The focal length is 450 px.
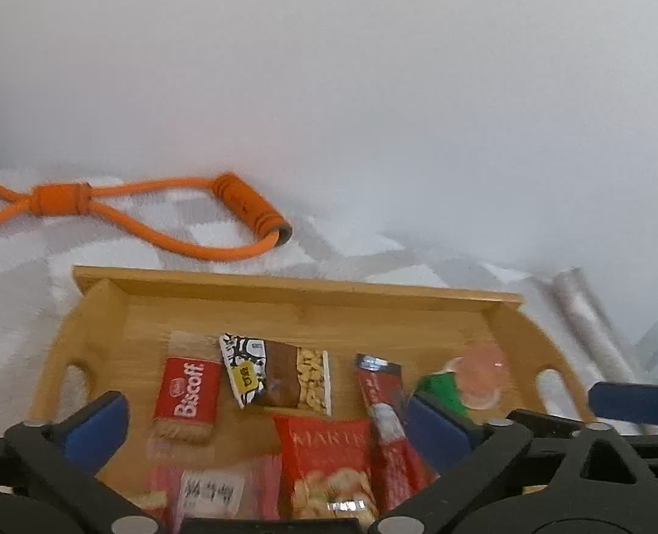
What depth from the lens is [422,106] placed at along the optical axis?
418 millimetres

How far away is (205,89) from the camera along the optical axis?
0.415m

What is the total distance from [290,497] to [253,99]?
0.359 meters

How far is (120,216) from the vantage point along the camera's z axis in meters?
0.376

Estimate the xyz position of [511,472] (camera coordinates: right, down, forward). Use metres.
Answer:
(0.038, 0.041, 0.080)

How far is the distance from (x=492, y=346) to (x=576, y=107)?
262 millimetres

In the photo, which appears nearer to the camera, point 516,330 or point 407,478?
point 407,478

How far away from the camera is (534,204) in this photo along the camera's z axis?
1.561 feet

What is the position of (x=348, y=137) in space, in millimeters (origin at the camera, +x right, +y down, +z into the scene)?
(22, -130, 444)

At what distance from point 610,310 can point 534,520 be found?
0.624 meters

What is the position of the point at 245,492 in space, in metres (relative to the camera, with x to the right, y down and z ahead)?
(-0.038, 0.108, 0.196)

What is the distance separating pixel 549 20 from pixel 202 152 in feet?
1.244

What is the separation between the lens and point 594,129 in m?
0.412

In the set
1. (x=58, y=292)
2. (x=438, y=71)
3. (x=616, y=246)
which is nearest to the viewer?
(x=58, y=292)

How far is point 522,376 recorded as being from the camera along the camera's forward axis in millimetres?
338

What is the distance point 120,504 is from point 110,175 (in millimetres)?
490

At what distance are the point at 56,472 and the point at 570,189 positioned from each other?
0.526 metres

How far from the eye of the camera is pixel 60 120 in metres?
0.430

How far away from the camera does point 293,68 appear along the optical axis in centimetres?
40.0

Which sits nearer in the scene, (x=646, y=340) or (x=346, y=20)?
(x=346, y=20)

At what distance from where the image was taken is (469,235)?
507mm

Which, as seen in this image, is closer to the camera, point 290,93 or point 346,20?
point 346,20

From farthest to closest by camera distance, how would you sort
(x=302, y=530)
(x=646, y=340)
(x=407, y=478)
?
(x=646, y=340) > (x=407, y=478) > (x=302, y=530)
